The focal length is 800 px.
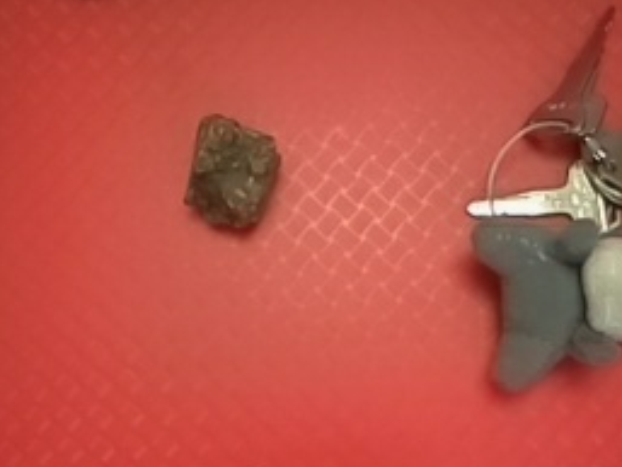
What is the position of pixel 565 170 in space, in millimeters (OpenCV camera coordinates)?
(93, -24, 295)

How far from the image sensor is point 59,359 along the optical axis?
0.288 metres

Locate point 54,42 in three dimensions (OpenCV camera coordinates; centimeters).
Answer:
(-9.5, -7.1, 31.2)

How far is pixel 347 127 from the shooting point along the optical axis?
30.1 centimetres

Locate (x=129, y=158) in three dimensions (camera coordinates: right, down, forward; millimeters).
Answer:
(-66, -27, 302)

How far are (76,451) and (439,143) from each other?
172 mm

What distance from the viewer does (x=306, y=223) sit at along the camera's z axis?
295 millimetres

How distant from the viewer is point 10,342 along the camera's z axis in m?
0.290

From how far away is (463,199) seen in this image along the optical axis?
29.4 centimetres

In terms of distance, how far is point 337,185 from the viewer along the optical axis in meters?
0.297

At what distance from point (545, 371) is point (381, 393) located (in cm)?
5.8

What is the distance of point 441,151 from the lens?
0.298 meters

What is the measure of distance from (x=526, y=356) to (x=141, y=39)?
182 mm

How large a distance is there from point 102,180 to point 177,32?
62 mm

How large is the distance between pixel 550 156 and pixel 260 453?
152 mm

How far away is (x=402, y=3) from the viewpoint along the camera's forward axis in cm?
31.0

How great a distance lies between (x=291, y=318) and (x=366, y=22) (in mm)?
114

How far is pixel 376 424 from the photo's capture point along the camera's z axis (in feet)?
0.914
